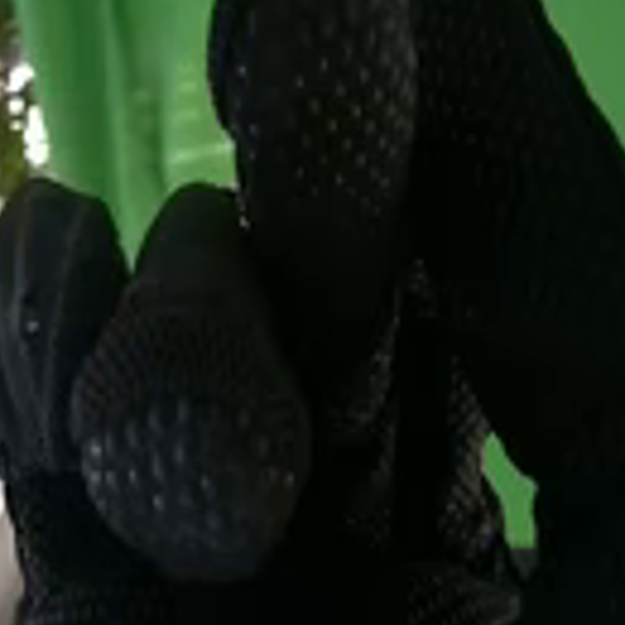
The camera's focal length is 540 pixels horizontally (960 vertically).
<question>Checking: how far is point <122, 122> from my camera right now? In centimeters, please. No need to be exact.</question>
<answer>127 cm</answer>
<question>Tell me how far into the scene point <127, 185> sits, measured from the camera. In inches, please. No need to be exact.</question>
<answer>51 in</answer>
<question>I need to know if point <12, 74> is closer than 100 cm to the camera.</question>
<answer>No</answer>
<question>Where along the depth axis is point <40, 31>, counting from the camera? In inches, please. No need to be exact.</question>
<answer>46 in</answer>
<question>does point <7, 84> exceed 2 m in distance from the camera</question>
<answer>Yes</answer>
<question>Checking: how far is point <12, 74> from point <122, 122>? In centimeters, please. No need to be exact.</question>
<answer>160 cm</answer>
